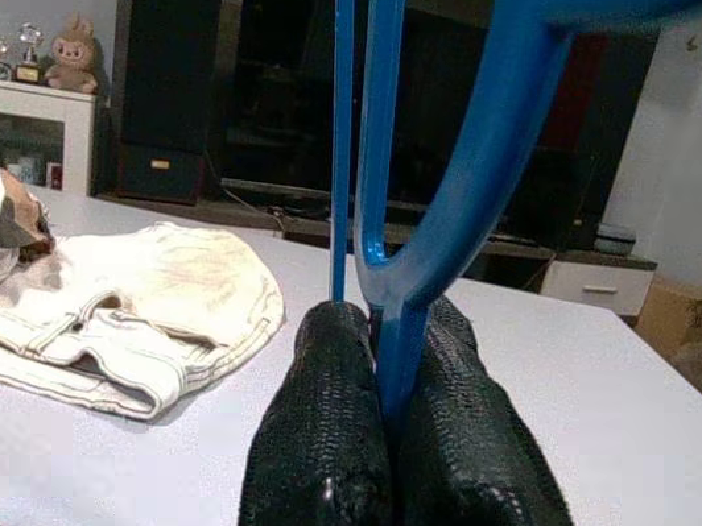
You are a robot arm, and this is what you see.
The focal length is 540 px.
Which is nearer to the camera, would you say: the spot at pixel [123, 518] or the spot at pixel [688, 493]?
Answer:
spot at pixel [123, 518]
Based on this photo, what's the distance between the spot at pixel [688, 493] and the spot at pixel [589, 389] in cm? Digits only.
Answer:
15.5
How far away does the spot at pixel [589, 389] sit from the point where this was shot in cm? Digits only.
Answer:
51.2
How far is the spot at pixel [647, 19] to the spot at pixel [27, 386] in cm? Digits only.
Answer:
35.8
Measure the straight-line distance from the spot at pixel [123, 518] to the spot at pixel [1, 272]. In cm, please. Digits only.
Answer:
25.6
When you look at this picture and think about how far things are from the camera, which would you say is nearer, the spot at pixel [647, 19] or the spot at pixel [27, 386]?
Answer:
spot at pixel [647, 19]
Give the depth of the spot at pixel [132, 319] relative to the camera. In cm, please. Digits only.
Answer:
39.3
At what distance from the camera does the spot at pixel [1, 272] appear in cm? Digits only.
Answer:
40.1
